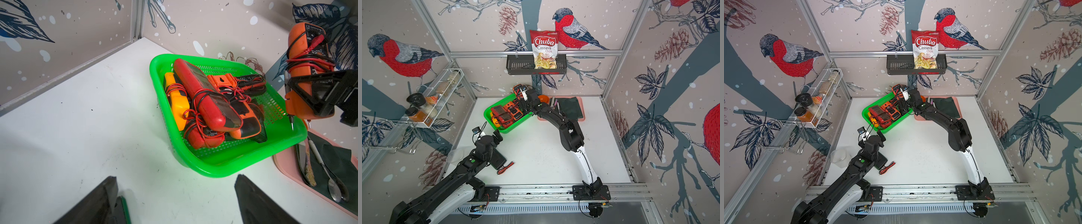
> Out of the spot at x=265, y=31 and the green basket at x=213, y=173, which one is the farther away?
I think the spot at x=265, y=31.
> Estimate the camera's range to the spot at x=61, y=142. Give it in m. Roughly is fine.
The depth is 0.21m.
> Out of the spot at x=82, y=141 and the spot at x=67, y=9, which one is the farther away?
The spot at x=67, y=9, by depth.
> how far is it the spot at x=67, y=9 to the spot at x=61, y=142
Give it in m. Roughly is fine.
Approximately 0.29m.
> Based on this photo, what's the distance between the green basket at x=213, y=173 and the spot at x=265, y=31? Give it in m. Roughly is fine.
0.49m or so.
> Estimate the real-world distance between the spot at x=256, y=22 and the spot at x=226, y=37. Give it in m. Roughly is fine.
roughly 0.10m
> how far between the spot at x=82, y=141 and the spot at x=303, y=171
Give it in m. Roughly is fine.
I'd say 0.55m.
